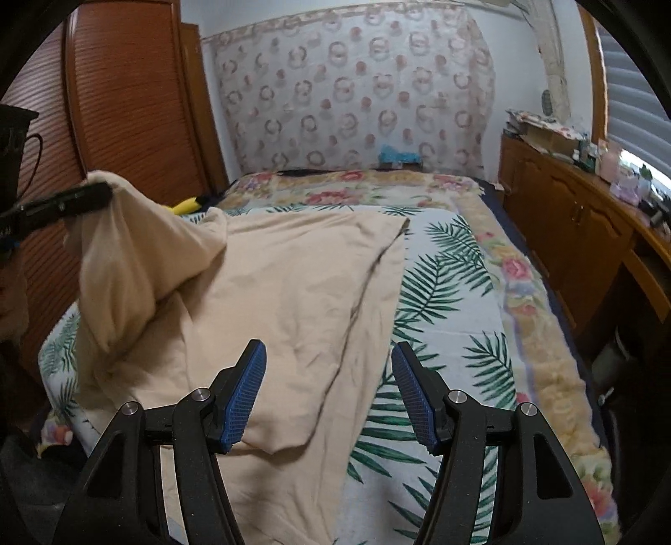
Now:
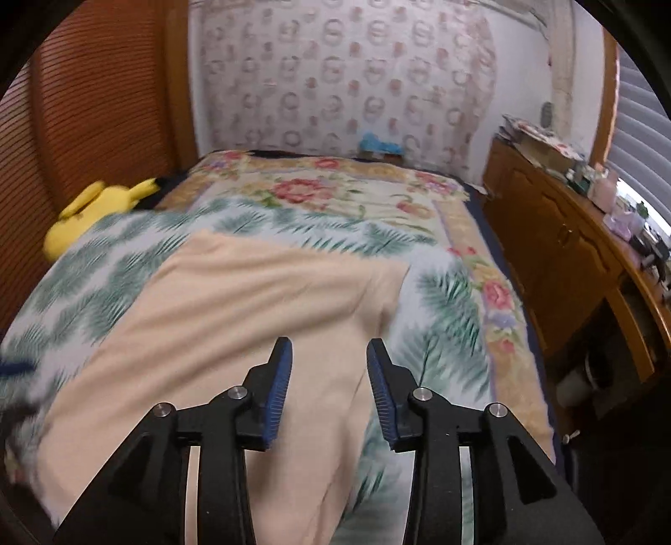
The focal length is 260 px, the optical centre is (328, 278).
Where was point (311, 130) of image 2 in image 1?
[332, 148]
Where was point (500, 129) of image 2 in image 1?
[507, 124]
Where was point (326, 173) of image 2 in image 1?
[351, 184]
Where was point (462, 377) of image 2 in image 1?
[468, 282]
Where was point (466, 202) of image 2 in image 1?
[481, 196]
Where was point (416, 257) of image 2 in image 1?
[425, 216]
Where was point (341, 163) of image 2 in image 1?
[364, 174]
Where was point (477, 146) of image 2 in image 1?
[488, 144]
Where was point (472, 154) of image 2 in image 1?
[485, 154]
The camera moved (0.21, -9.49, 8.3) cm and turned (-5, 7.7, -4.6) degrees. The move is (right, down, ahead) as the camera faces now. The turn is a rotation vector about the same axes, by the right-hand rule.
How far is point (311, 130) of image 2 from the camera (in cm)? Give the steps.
In image 1: (332, 148)
Lens distortion: too large to triangulate
Estimated depth ≈ 178.7 cm
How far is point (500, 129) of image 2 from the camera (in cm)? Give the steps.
In image 1: (507, 124)
Lens distortion: too large to triangulate
Estimated depth ≈ 142.5 cm
